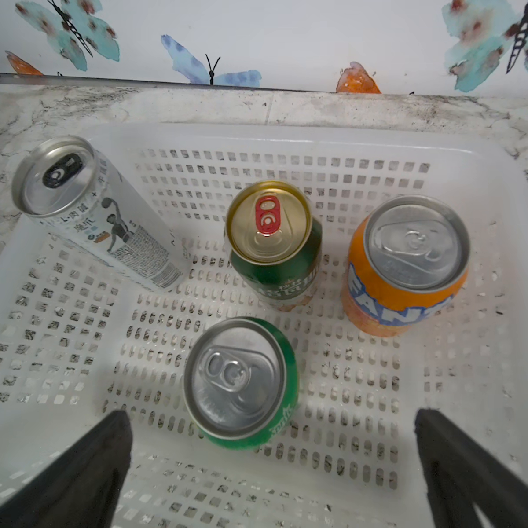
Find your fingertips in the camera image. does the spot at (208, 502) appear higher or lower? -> The spot at (208, 502) is lower in the camera image.
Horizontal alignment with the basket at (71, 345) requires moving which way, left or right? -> Going by the photo, left.
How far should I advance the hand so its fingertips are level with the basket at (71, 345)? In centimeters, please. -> 12.1cm in the pointing direction.
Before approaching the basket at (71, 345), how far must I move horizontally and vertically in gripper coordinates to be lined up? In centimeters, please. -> To line the gripper up with the basket at (71, 345) in its own frame, it should move 15.9cm to the left and 7.4cm down.
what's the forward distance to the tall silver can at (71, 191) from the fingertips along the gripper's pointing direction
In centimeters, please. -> Still 10.1cm.
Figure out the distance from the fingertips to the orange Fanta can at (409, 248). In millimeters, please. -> It's 113mm.
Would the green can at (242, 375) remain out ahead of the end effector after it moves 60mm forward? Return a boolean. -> False
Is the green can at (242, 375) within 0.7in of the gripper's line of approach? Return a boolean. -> False
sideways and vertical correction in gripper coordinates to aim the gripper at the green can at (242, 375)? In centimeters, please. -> It's 1.3cm to the left and 2.6cm down in the gripper's frame.
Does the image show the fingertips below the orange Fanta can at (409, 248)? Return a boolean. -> True.
